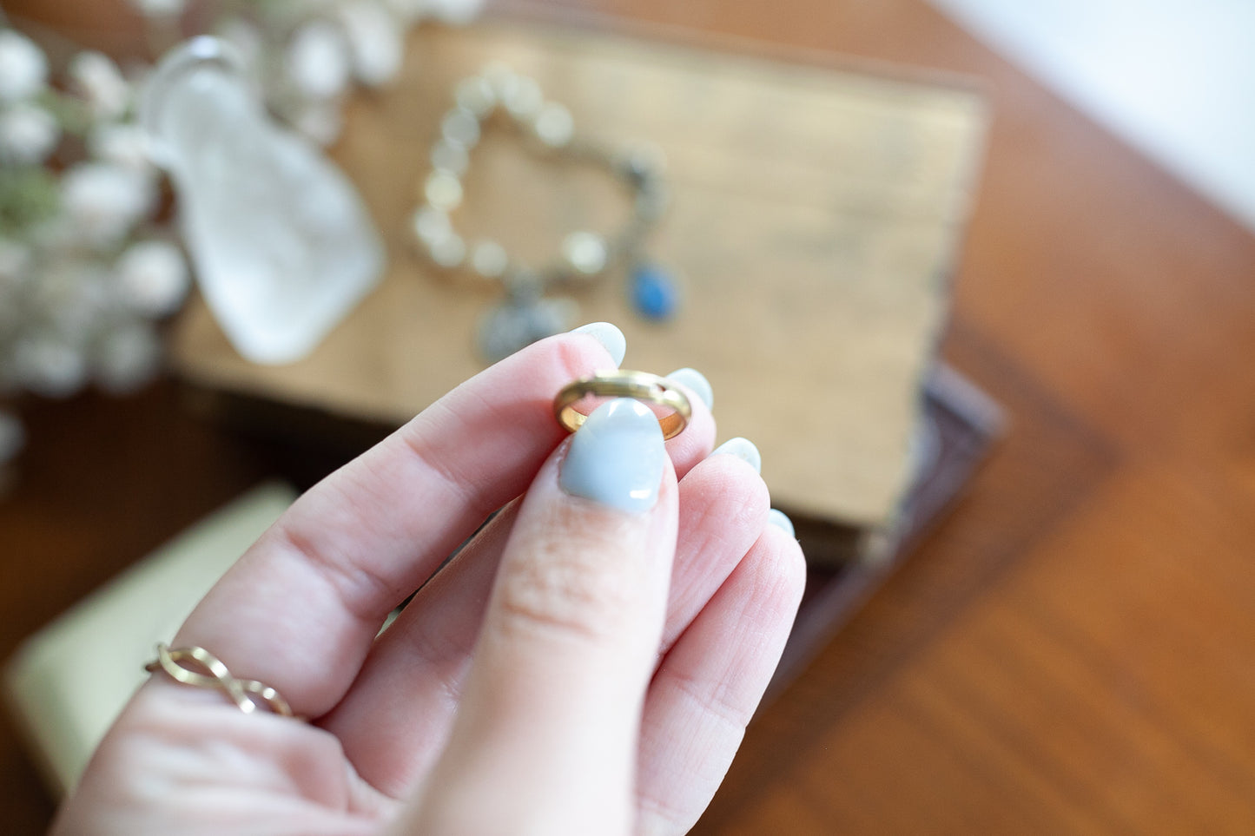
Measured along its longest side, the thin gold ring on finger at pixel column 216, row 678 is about 21 millimeters.
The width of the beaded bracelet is 70 millimeters.
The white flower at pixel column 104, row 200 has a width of 20 millimeters.
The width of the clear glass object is 38 millimeters.
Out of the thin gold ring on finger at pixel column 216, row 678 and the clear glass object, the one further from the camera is the clear glass object.
